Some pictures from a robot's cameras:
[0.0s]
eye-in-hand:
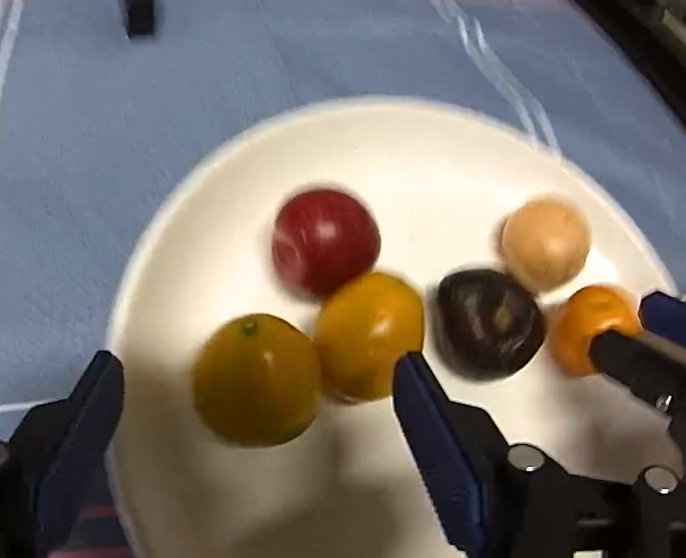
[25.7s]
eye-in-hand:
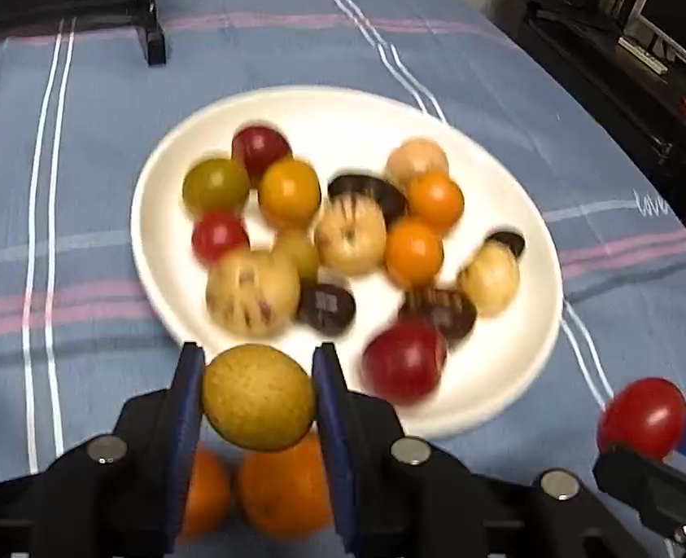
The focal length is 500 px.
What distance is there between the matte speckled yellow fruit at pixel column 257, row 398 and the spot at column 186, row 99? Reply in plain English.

Straight-line distance, the matte speckled yellow fruit at pixel column 257, row 398 to the spot at column 186, row 99: 327mm.

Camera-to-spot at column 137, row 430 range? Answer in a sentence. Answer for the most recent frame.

From the look of it, the spot at column 137, row 430 is 85mm from the camera.

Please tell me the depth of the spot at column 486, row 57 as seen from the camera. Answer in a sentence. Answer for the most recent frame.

Seen from the camera, the spot at column 486, row 57 lies at a depth of 500mm.

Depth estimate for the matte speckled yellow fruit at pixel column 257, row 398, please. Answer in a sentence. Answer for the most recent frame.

The matte speckled yellow fruit at pixel column 257, row 398 lies at roughly 109mm from the camera.

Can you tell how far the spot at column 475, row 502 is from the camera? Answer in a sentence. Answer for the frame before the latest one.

The camera sees the spot at column 475, row 502 at a depth of 77mm.

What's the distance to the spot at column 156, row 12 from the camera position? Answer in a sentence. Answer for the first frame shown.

Relative to the camera, the spot at column 156, row 12 sits at a depth of 262mm.

